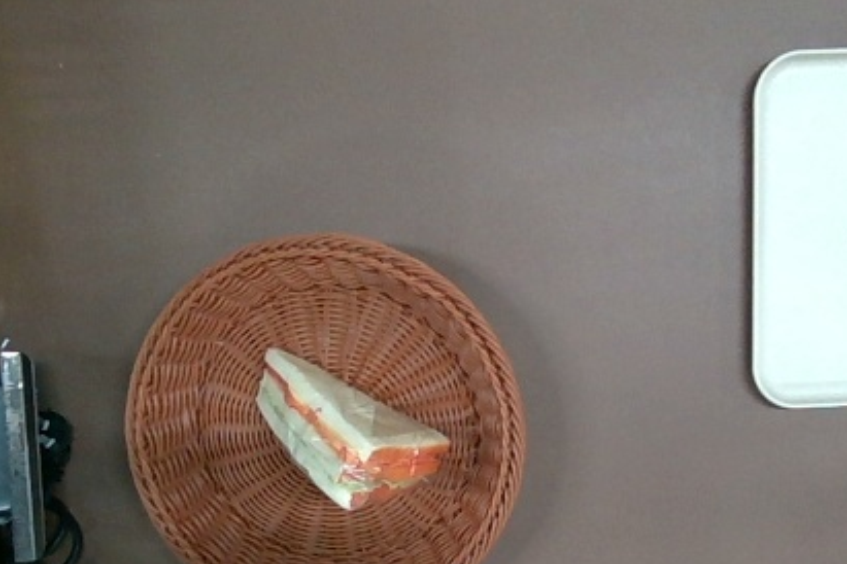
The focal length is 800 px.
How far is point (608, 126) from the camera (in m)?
0.600
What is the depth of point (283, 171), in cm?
60.8
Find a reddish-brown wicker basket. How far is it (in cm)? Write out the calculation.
Location: (345, 303)
Edge pixels: (126, 430), (524, 430)
Size in the image = 524 - 126 = 398 px
True size ~ 29.3 cm
Distance from the camera = focal length * true size / size in the image = 800 * 29.3 / 398 = 58.9 cm
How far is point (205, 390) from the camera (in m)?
0.620
